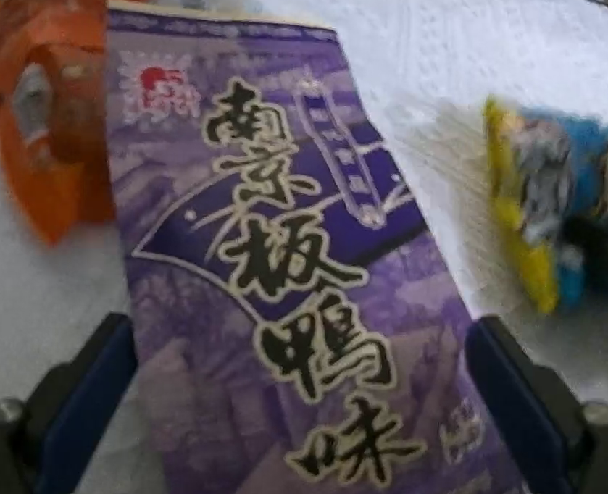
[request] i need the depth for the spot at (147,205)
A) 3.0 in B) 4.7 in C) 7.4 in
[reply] B
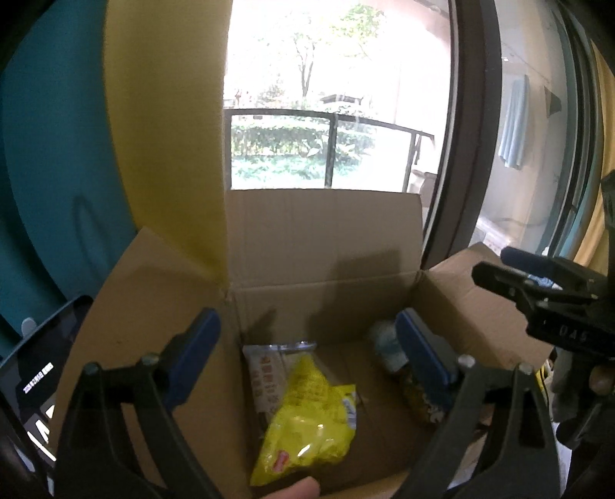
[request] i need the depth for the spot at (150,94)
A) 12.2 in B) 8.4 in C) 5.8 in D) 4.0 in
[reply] D
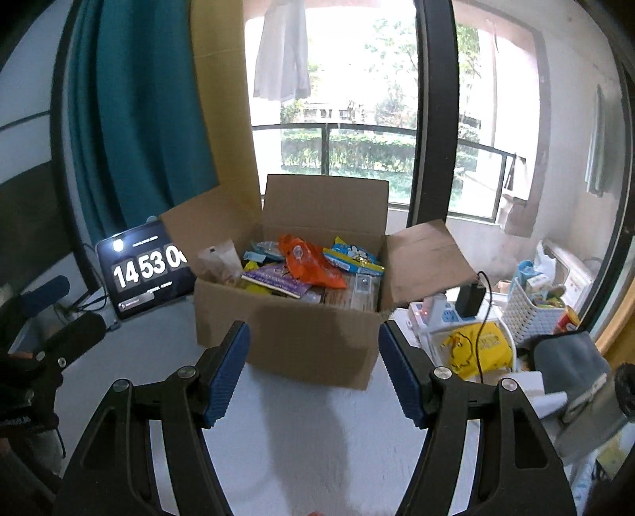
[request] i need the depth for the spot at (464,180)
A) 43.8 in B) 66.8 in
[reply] B
